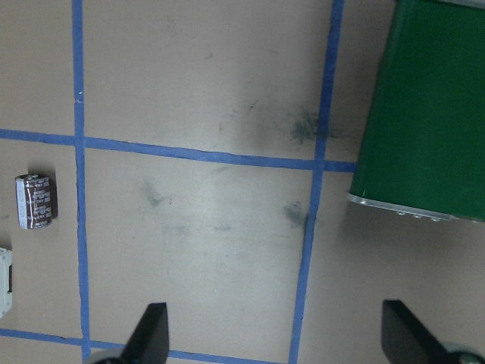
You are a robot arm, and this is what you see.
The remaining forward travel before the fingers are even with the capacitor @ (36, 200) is 19 cm.
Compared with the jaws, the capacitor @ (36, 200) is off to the left.
